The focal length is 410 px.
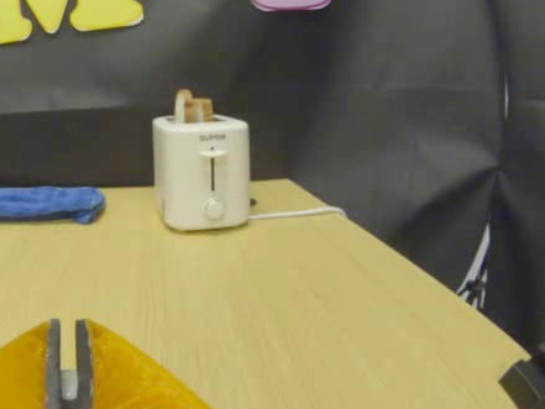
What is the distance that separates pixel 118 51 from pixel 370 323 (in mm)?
640

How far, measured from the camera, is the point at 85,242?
0.471 metres

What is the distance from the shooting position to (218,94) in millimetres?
684

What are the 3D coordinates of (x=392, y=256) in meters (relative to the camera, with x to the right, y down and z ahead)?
(0.154, 0.072, 0.465)

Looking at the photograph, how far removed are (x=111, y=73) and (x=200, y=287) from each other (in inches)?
19.50

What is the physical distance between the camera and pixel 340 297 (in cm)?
37.5

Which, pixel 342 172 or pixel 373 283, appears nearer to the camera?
pixel 373 283

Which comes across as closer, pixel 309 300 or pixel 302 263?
pixel 309 300

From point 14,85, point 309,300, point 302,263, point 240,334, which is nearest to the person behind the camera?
point 240,334

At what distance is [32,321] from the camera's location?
0.930 feet

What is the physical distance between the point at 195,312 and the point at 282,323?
7.8cm

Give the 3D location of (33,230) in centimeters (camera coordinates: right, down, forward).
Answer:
(-33.3, 5.0, 48.6)

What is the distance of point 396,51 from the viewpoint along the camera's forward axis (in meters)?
0.675

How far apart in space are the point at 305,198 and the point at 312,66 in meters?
0.261

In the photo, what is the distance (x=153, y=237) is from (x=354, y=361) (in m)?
0.338

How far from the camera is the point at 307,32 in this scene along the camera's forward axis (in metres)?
0.655

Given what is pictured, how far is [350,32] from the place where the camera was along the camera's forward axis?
660 millimetres

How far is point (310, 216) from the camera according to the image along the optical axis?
60.7 centimetres

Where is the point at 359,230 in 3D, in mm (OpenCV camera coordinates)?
(126, 43, 551)

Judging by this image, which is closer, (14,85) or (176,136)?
(176,136)

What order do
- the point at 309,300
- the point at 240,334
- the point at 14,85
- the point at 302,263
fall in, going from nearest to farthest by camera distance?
the point at 240,334 → the point at 309,300 → the point at 302,263 → the point at 14,85

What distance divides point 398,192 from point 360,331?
1.611 feet

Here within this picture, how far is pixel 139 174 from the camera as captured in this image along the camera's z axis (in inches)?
27.87
